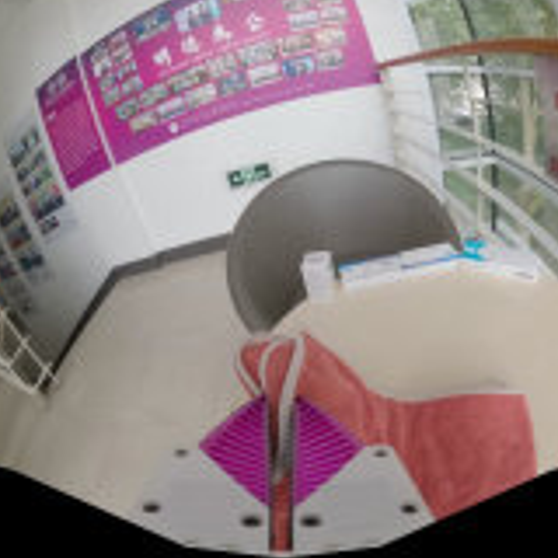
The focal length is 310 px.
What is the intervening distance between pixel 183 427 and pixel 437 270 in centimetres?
125.3

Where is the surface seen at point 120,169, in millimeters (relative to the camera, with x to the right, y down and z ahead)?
(-1380, -956, 2273)

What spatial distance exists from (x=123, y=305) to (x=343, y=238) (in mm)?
2085

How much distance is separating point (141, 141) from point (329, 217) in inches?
74.64

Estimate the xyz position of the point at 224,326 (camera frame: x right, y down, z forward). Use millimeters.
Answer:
(-322, 279, 1785)

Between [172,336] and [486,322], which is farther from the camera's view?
[172,336]

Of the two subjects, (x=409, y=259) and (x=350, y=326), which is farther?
(x=409, y=259)

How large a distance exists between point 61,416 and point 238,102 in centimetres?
250.3

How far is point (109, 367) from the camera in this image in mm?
1747

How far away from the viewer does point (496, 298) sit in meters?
0.394

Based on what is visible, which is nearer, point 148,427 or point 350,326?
point 350,326

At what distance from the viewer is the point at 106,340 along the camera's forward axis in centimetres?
204.5

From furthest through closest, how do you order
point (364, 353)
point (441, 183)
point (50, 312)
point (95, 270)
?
point (50, 312) > point (95, 270) > point (441, 183) > point (364, 353)

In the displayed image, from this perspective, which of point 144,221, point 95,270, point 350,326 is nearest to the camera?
point 350,326

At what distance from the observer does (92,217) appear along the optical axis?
8.310ft

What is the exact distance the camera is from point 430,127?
1.851 meters

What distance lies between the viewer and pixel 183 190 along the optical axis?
7.845 feet

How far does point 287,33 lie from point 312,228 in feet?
5.236

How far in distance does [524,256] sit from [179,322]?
191.4 cm

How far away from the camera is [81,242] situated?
2.693 m

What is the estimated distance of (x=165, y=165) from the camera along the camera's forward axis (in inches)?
89.09

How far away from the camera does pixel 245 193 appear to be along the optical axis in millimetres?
2384

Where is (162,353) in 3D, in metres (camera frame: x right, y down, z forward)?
(-0.709, 0.452, 1.721)
